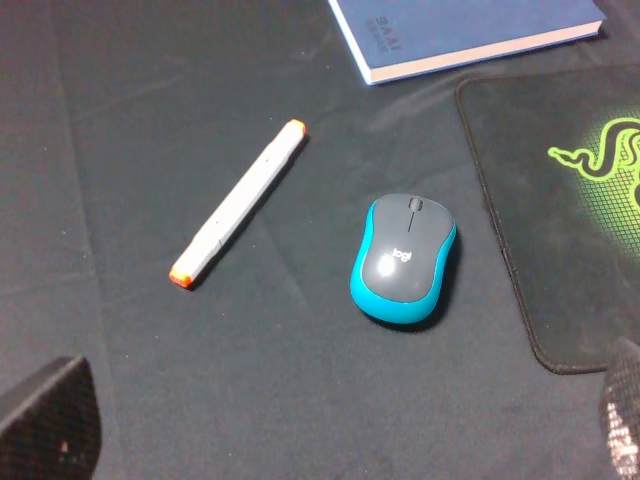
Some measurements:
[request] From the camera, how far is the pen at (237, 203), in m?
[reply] 0.414 m
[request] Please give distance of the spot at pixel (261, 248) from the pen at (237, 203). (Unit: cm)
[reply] 3.5 cm
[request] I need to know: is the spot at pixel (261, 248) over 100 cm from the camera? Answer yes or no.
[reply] no
